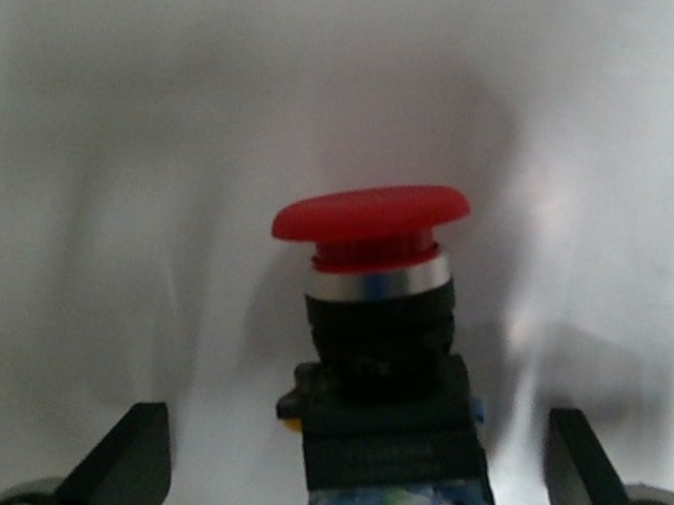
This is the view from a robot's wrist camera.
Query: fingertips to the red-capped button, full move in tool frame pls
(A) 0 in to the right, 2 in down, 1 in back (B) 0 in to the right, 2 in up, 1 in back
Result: (B)
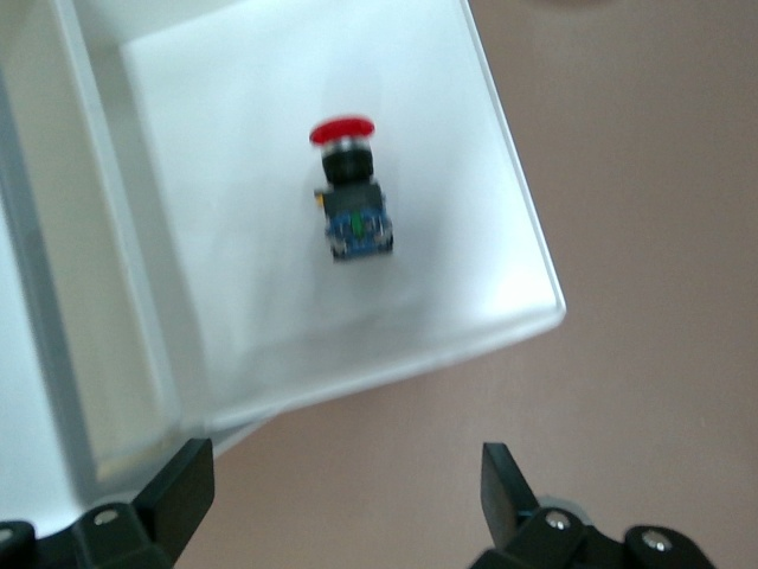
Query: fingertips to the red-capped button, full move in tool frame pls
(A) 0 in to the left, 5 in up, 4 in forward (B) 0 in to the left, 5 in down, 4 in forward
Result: (A)
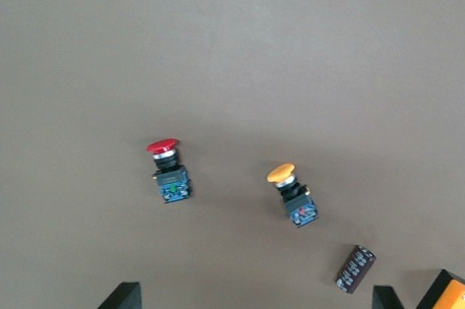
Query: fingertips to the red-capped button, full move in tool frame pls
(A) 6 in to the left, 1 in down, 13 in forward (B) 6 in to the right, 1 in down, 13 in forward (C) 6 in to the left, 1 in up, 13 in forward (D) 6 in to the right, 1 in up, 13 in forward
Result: (C)
